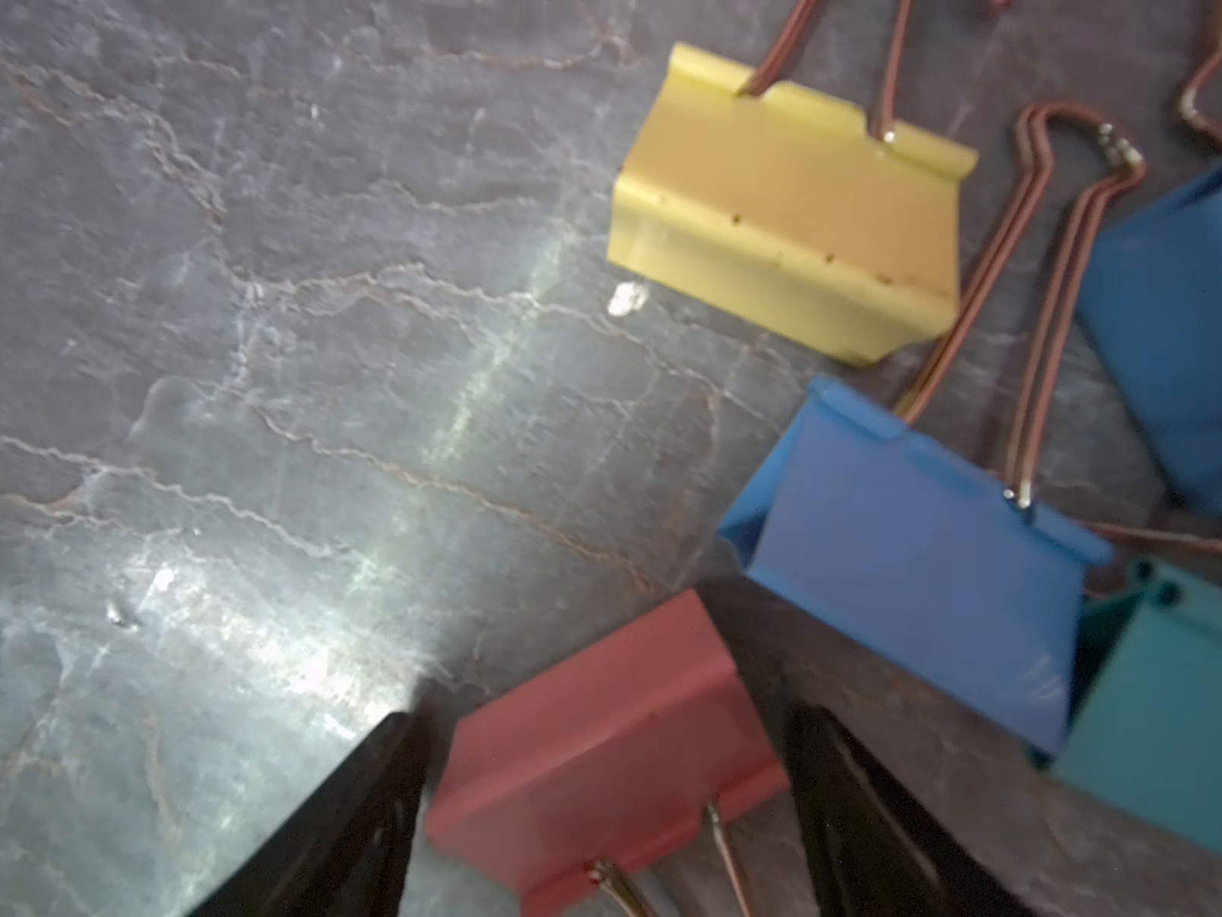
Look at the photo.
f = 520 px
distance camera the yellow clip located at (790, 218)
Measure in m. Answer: 0.076 m
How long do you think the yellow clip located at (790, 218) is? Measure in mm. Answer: 51 mm
